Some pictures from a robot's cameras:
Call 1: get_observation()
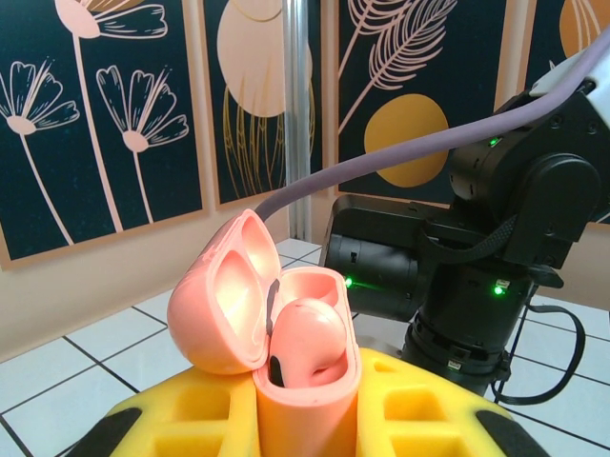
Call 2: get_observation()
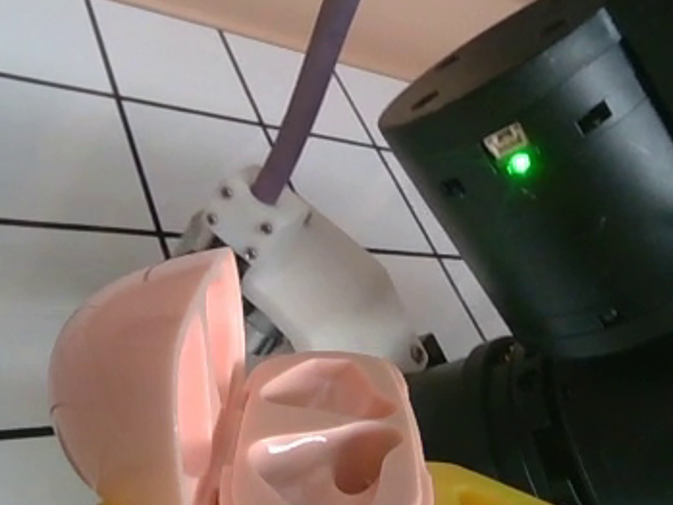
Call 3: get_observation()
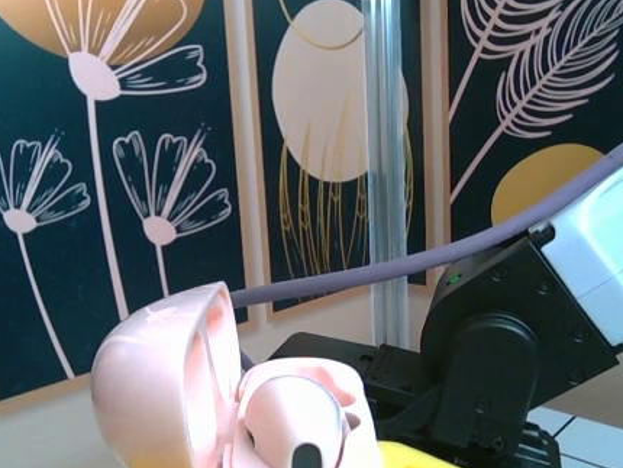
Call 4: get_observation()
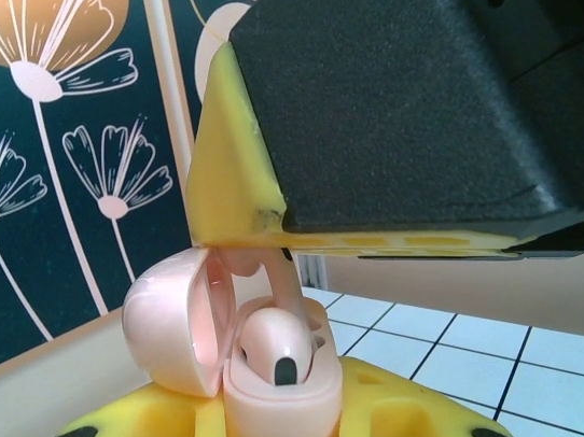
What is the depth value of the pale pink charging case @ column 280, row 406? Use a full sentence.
Seen from the camera, the pale pink charging case @ column 280, row 406 lies at a depth of 62 mm.
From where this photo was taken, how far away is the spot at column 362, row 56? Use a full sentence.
Seen from the camera, the spot at column 362, row 56 lies at a depth of 59 mm.
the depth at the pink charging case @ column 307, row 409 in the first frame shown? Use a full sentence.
Relative to the camera, the pink charging case @ column 307, row 409 in the first frame shown sits at a depth of 64 mm.
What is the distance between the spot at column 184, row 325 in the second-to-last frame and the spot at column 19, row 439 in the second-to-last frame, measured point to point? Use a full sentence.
The vector from the spot at column 184, row 325 in the second-to-last frame to the spot at column 19, row 439 in the second-to-last frame has a length of 559 mm.
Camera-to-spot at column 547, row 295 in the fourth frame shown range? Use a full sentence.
The camera sees the spot at column 547, row 295 in the fourth frame shown at a depth of 642 mm.
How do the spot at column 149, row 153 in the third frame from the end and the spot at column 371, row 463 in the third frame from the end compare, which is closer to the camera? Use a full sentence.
Of the two, the spot at column 149, row 153 in the third frame from the end and the spot at column 371, row 463 in the third frame from the end, the one nearest the camera is the spot at column 371, row 463 in the third frame from the end.
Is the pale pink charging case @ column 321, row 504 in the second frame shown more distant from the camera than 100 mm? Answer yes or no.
no
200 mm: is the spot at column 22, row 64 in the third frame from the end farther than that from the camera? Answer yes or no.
yes
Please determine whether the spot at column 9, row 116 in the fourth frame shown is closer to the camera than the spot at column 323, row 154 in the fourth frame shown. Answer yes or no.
no
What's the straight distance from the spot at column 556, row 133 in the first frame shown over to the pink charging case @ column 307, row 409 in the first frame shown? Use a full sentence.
The pink charging case @ column 307, row 409 in the first frame shown lies at a distance from the spot at column 556, row 133 in the first frame shown of about 180 mm.
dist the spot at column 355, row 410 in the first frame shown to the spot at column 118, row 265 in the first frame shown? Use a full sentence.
The straight-line distance between the spot at column 355, row 410 in the first frame shown and the spot at column 118, row 265 in the first frame shown is 605 mm.
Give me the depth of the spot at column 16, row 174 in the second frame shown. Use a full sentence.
The spot at column 16, row 174 in the second frame shown appears at a camera distance of 345 mm.
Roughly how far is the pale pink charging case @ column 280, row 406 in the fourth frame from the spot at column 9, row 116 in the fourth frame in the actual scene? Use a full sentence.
A straight line from the pale pink charging case @ column 280, row 406 in the fourth frame to the spot at column 9, row 116 in the fourth frame would be 520 mm long.
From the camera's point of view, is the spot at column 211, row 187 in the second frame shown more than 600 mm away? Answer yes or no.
no
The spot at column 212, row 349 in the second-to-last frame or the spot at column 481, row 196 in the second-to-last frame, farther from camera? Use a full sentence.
From the camera's viewpoint, the farther of the spot at column 212, row 349 in the second-to-last frame and the spot at column 481, row 196 in the second-to-last frame is the spot at column 481, row 196 in the second-to-last frame.
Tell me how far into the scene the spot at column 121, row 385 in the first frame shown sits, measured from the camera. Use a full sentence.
The camera is separated from the spot at column 121, row 385 in the first frame shown by 414 mm.
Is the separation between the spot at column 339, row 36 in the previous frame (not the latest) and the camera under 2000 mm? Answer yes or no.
yes
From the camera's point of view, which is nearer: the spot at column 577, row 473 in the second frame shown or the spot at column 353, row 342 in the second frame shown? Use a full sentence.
Out of the spot at column 577, row 473 in the second frame shown and the spot at column 353, row 342 in the second frame shown, closest to the camera is the spot at column 577, row 473 in the second frame shown.
